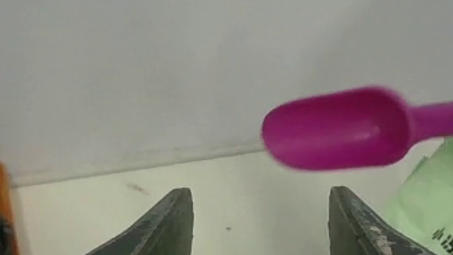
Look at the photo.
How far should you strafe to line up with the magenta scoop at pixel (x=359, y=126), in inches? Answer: 2.8 in to the right
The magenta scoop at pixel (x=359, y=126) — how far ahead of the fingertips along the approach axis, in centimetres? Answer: About 15.9 cm
